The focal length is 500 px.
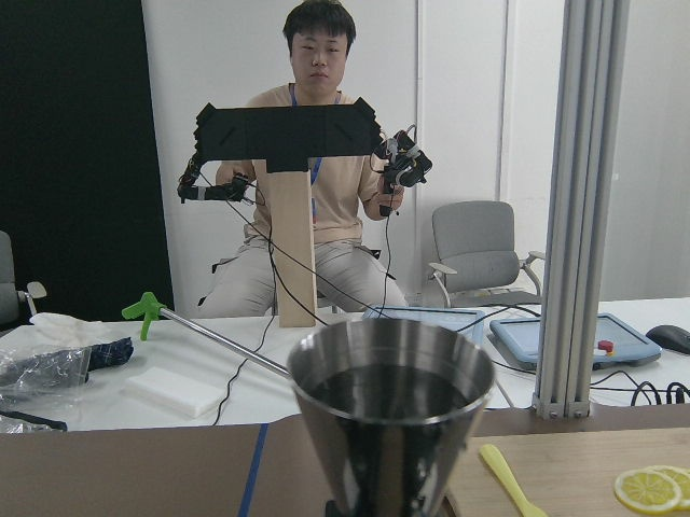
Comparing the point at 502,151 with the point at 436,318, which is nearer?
the point at 436,318

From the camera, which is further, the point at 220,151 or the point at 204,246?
the point at 204,246

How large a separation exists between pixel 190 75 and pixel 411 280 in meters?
1.477

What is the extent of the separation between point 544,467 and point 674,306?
40.40 inches

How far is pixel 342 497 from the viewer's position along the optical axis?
8.66 inches

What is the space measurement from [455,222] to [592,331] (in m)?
1.827

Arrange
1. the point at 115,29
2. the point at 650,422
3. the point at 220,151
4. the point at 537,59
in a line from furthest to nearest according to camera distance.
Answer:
the point at 537,59
the point at 115,29
the point at 220,151
the point at 650,422

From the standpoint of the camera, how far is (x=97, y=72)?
2.228 meters

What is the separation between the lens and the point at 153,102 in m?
2.350

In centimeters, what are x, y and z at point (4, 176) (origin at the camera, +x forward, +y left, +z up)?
(228.1, 155.7, 39.0)

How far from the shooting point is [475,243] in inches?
97.16

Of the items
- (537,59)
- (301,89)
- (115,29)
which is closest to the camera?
(301,89)

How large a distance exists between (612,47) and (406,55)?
197.3 centimetres

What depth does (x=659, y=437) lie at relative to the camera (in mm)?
585

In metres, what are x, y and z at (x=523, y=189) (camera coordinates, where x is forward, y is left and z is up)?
(2.572, -0.911, 0.371)

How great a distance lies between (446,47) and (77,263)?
80.43 inches

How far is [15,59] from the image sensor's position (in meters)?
2.179

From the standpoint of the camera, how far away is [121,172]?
2333 mm

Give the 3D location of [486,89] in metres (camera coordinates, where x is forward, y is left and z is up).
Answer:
(2.440, -0.687, 0.835)

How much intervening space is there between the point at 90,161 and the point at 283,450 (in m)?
2.131

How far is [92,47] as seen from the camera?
2.204 metres

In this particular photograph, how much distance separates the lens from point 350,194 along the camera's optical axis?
5.719 feet

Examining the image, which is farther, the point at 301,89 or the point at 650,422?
the point at 301,89
